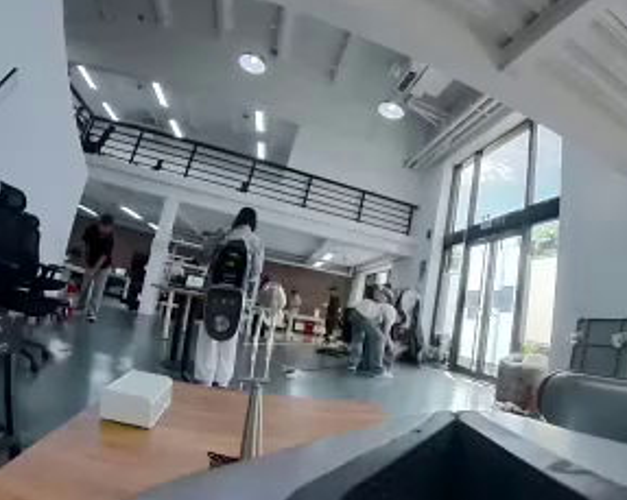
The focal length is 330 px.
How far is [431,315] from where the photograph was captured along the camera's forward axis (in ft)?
21.036

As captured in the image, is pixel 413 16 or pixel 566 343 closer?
pixel 413 16

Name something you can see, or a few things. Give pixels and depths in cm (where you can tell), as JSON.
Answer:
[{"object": "table", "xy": [81, 481]}, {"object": "lamp", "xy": [250, 415], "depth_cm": 66.0}]

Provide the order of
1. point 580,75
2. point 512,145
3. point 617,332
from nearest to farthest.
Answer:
point 580,75, point 617,332, point 512,145

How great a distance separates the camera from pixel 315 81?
7.768 m

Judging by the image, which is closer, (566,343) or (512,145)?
(566,343)

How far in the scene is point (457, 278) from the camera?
5936 millimetres

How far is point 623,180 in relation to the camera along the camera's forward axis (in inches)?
94.23

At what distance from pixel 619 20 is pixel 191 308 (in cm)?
408.1

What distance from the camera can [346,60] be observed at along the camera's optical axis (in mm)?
6966

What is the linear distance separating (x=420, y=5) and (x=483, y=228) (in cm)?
455.2

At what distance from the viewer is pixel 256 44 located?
740.9 centimetres

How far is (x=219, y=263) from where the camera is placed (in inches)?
119.32

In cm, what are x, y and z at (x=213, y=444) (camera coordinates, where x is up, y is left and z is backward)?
(-52.0, 30.7, -89.1)

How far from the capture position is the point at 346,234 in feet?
24.449

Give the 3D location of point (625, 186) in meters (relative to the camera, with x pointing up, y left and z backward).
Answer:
(0.717, -3.144, -2.350)

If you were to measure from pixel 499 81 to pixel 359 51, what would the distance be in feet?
18.827

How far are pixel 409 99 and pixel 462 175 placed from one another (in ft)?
6.703
